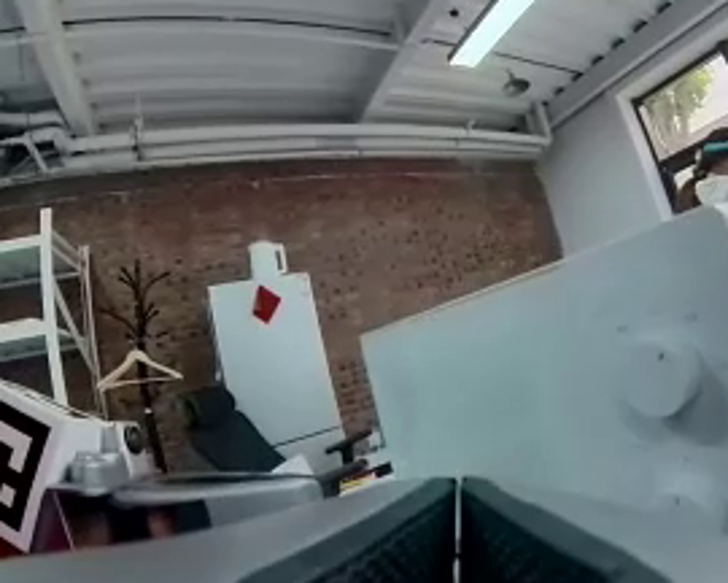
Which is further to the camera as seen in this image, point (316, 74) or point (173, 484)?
point (316, 74)

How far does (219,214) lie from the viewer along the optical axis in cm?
275.7

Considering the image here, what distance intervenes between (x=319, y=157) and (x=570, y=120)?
2233 millimetres

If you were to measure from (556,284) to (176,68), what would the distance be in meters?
2.756

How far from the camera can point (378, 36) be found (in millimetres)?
2289

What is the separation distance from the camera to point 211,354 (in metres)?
2.540

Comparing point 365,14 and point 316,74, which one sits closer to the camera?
point 365,14

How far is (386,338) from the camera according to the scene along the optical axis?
443mm

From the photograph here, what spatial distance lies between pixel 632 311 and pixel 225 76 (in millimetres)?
2837

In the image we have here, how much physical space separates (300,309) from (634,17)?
302.2 centimetres

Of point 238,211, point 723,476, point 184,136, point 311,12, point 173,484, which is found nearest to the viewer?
point 723,476

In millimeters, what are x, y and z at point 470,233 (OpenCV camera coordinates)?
(864, -481, 3243)

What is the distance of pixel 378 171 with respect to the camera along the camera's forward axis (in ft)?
10.319

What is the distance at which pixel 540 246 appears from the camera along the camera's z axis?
3.418 m

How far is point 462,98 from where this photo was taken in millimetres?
3084

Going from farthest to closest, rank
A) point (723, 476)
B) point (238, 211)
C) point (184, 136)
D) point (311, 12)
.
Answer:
point (238, 211) → point (184, 136) → point (311, 12) → point (723, 476)

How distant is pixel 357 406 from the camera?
8.828 feet

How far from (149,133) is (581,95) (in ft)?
10.581

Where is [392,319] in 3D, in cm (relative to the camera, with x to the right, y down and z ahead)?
(19.6, 20.2, 290.4)

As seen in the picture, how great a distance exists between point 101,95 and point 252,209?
122.9 centimetres

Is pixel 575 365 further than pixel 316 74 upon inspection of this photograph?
No

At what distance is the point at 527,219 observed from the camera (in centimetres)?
344.1

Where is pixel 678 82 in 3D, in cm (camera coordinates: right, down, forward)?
(238.0, -167.7, 235.4)
